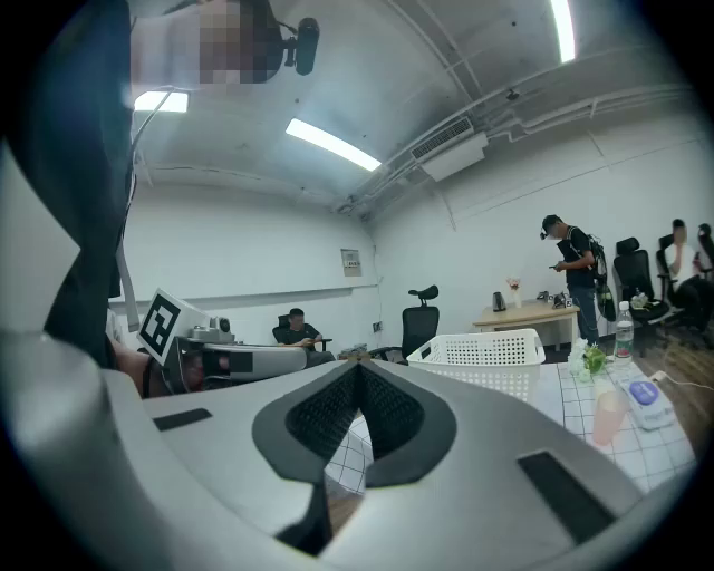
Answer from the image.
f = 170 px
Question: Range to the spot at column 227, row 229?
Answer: about 82.4 inches

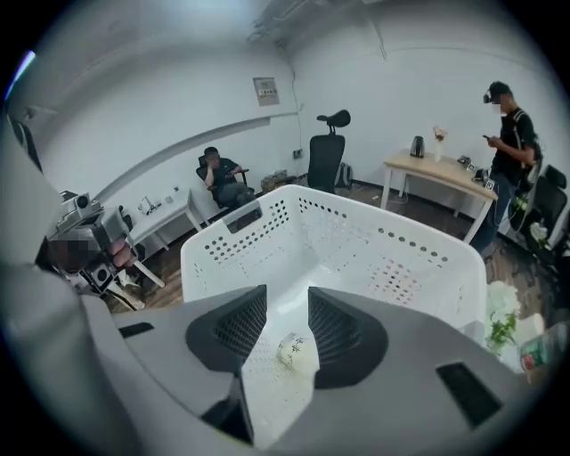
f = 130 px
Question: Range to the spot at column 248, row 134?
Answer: about 86.6 inches

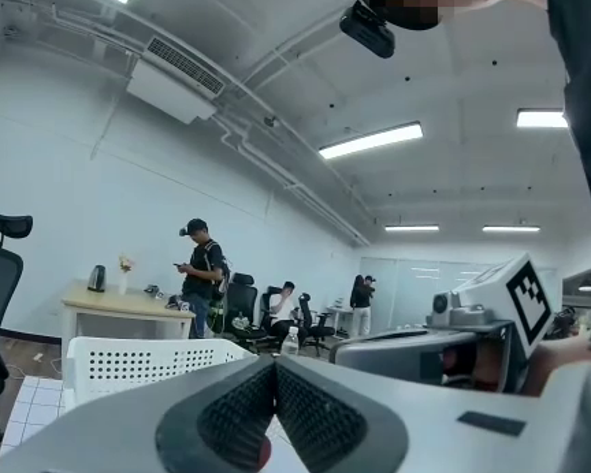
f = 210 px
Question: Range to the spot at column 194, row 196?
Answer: about 100.2 inches

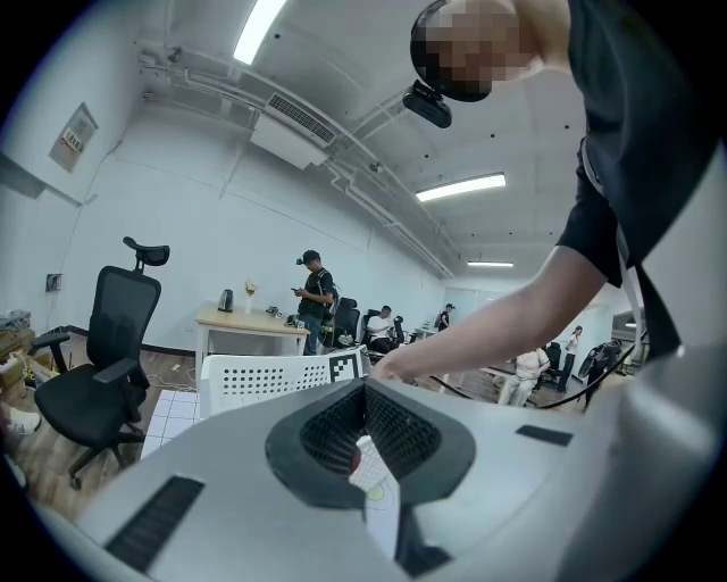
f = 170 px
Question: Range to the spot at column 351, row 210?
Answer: about 121.0 inches

